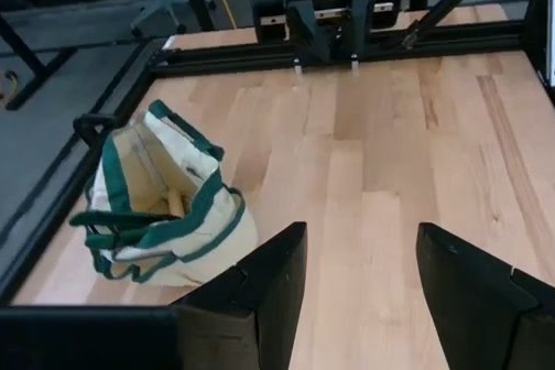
Going 44 centimetres along the direction the fingers point: short of the wooden handle still? No.
Relative to my fingertips, how far to the side is the wooden handle? Use a full sentence. Centering the tool tip on the wooden handle calls for a sideways translation of 19 centimetres to the left.
